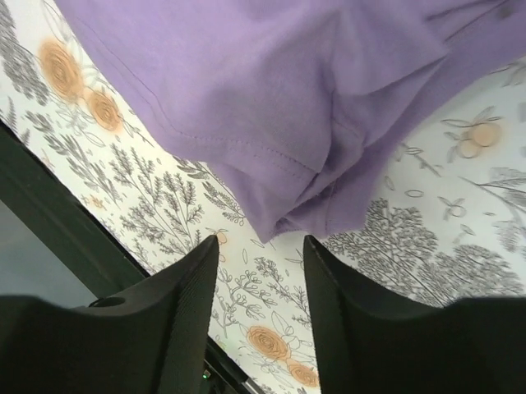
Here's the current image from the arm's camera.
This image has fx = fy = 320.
Input: What's the distance between the gripper's fingertips and the lavender shirt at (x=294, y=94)?
Output: about 2.6 inches
